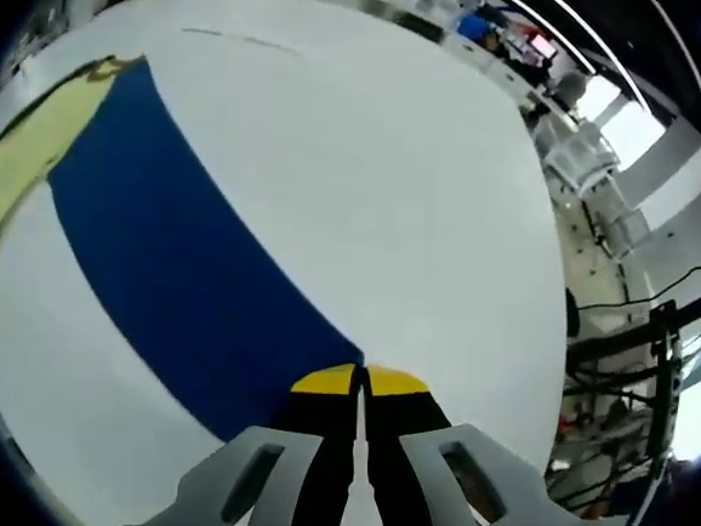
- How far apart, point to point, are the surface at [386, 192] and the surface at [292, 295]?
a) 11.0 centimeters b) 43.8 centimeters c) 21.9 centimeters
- a)
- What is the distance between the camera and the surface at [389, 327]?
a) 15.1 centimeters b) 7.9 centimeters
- a)
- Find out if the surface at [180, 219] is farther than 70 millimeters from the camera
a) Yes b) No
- a)
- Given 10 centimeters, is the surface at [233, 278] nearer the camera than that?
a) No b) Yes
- a)
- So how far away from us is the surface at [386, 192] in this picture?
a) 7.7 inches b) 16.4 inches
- a)
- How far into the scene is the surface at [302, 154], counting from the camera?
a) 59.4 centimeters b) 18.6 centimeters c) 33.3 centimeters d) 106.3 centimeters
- b)
